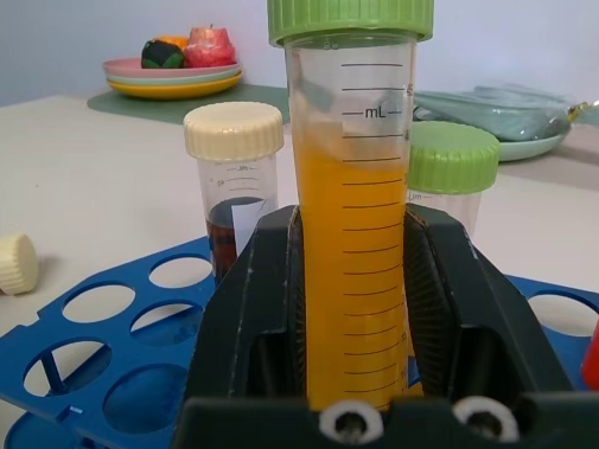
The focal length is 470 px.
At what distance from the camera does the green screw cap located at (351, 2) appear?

About 7.7 centimeters.

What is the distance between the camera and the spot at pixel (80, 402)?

About 13.2 centimeters.

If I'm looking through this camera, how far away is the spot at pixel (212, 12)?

About 71.8 centimeters.

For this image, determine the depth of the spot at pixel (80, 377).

About 19.3 centimeters.

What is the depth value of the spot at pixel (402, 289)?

About 10.9 centimeters.

